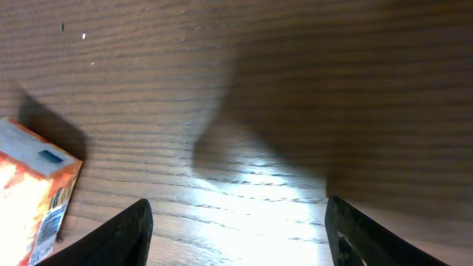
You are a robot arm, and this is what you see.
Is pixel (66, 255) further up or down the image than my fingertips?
down
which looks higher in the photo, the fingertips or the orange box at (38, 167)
the orange box at (38, 167)
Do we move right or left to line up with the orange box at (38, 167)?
left
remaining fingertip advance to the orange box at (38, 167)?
approx. 0.025 m
